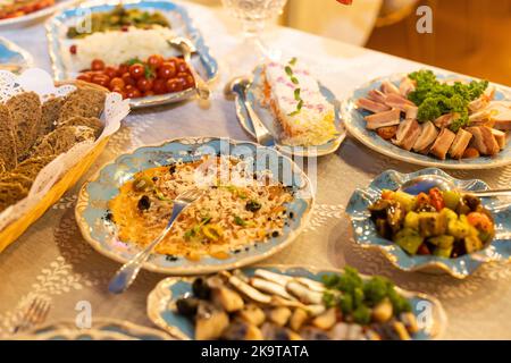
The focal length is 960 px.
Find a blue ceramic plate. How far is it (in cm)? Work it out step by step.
Pixel: (186, 327)
Edge pixels: (148, 300), (443, 309)
Apparent span = √((443 − 148)² + (309 − 300)²) = 295 px
Real span ≈ 28.7 cm
Depth = focal length × real span / apparent span = 960 × 28.7 / 295 = 93.4 cm
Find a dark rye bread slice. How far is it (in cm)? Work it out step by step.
Pixel: (25, 119)
Edge pixels: (24, 153), (25, 92)
Apparent span = √((25 − 24)² + (153 − 92)²) = 61 px
Real span ≈ 7.6 cm
Depth = focal length × real span / apparent span = 960 × 7.6 / 61 = 119.6 cm
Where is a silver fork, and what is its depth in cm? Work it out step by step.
Pixel: (147, 252)
Edge pixels: (112, 293), (195, 190)
Apparent span = √((195 − 112)² + (293 − 190)²) = 132 px
Real span ≈ 13.4 cm
Depth = focal length × real span / apparent span = 960 × 13.4 / 132 = 97.5 cm
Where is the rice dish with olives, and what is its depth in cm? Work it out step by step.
Pixel: (209, 216)
Edge pixels: (111, 211), (291, 200)
Apparent span = √((291 − 111)² + (211 − 200)²) = 180 px
Real span ≈ 20.3 cm
Depth = focal length × real span / apparent span = 960 × 20.3 / 180 = 108.3 cm
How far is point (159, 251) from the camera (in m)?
1.021
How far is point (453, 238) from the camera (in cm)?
99.7
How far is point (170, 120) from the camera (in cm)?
132.8
